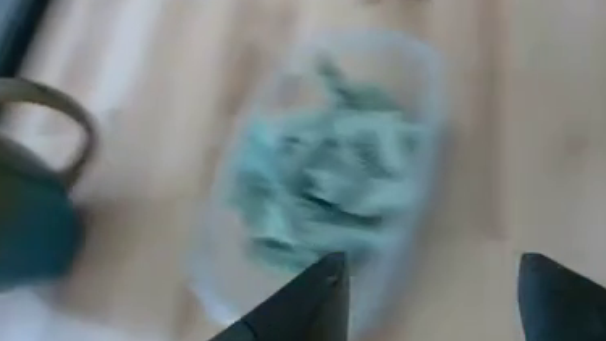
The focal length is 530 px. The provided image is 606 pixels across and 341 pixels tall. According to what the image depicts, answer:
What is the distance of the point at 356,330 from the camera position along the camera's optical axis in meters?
0.234

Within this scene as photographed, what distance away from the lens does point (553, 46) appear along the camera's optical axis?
248 mm

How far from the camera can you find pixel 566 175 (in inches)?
8.60

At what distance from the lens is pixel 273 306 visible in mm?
81

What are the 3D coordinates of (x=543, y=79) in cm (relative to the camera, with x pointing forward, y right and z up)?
(24.3, 11.8, 4.5)

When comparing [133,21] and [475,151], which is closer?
[475,151]

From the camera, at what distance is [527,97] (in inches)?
9.61

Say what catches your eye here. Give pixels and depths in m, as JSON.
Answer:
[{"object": "tub", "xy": [335, 180], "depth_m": 0.226}]

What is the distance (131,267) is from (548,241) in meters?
0.237

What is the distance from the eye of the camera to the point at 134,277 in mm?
323

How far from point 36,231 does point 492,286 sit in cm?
25.2

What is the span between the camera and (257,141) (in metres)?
0.249

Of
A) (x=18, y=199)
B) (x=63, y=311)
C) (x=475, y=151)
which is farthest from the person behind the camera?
(x=63, y=311)

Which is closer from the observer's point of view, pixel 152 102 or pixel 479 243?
pixel 479 243

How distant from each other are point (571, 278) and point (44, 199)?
0.307 m

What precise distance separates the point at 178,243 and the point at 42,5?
31.1 centimetres

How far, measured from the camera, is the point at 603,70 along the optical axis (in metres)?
0.230

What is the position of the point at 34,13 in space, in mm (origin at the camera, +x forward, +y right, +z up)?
(503, -231, 137)
